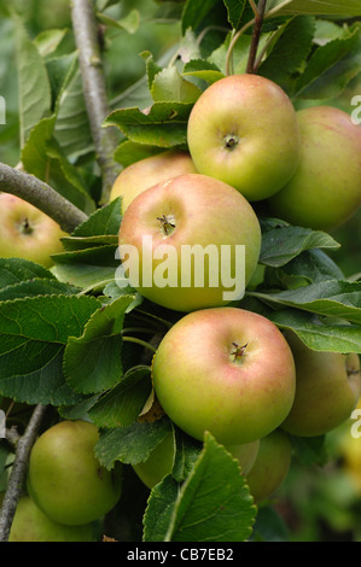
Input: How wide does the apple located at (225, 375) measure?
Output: Around 6.9 cm, I'd say.
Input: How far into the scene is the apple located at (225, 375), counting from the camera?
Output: 47.7 cm.
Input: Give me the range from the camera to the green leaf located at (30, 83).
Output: That's 66.3 cm.
